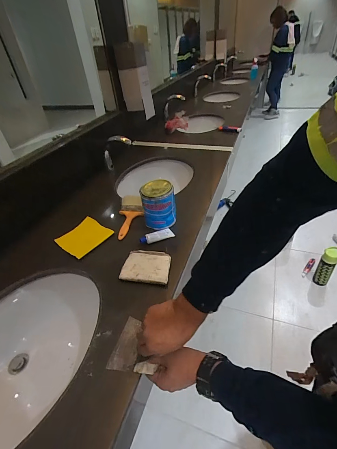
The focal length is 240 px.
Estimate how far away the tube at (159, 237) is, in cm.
74.7
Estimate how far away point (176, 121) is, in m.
1.452
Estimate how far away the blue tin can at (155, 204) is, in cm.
77.8
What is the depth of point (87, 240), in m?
0.778
